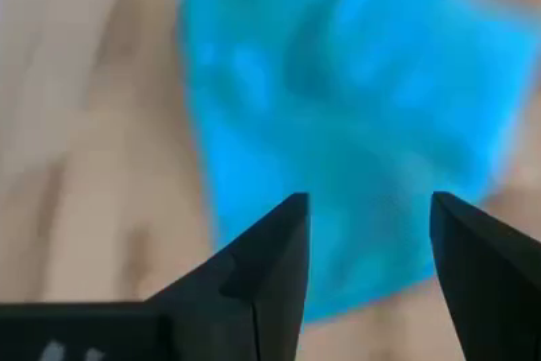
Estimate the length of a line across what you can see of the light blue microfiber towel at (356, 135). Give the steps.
Real span ≈ 19.2 cm
Edges: (184, 85), (494, 176)
Apparent span = √((494 - 184)² + (176 - 85)²) = 323 px
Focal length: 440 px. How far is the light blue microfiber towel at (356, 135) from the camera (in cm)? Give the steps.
Depth = focal length × real span / apparent span = 440 × 19.2 / 323 = 26.2 cm
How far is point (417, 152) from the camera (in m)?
0.231
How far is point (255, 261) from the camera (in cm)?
6.9
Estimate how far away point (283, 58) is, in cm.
27.7
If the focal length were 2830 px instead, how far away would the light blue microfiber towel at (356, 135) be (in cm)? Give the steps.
Depth = focal length × real span / apparent span = 2830 × 19.2 / 323 = 168.2 cm
